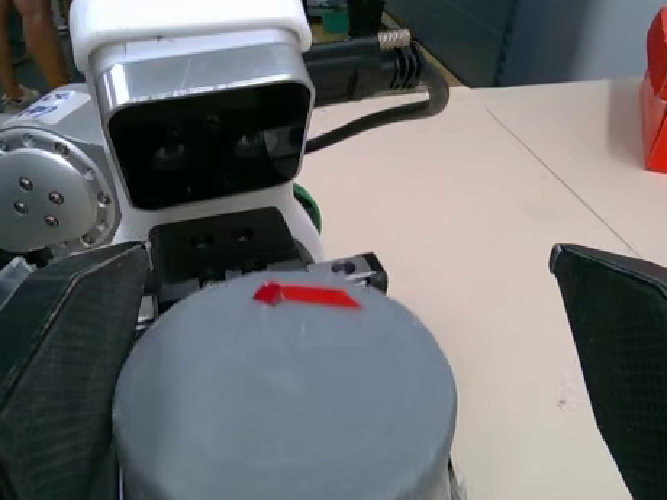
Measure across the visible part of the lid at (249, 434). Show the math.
True span ≈ 4.4 cm
Endpoints: (113, 434), (453, 434)
Apparent span = 453 - 113 = 340 px
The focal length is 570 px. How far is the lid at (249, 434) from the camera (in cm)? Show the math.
Depth = focal length × true span / apparent span = 570 × 4.4 / 340 = 7.4 cm
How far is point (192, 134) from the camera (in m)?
0.114
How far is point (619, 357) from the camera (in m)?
0.080
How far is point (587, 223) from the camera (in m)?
0.437
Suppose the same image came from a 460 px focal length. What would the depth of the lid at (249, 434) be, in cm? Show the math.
Depth = focal length × true span / apparent span = 460 × 4.4 / 340 = 6.0 cm
